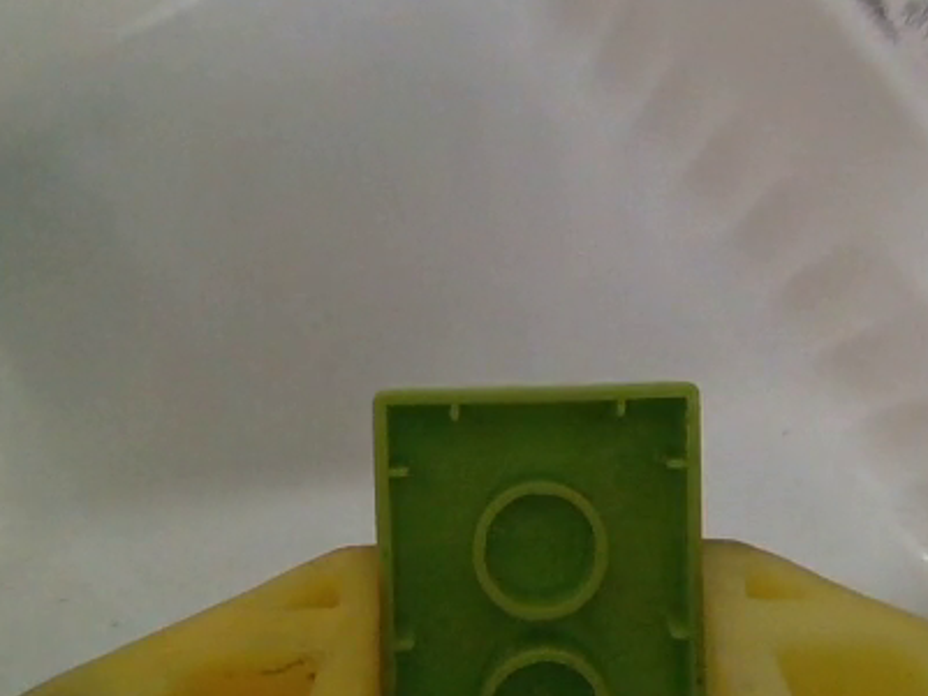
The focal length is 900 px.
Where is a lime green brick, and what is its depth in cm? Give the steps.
Position in the image: (540, 530)
Endpoints: (385, 607), (700, 601)
Size in pixels = √((700 − 385)² + (607 − 601)²) = 315 px
Actual size ≈ 2.8 cm
Distance from the camera = focal length × actual size / size in pixels = 900 × 2.8 / 315 = 8.0 cm
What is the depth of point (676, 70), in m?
0.176
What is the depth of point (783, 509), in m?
0.176
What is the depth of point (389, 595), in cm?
8.0
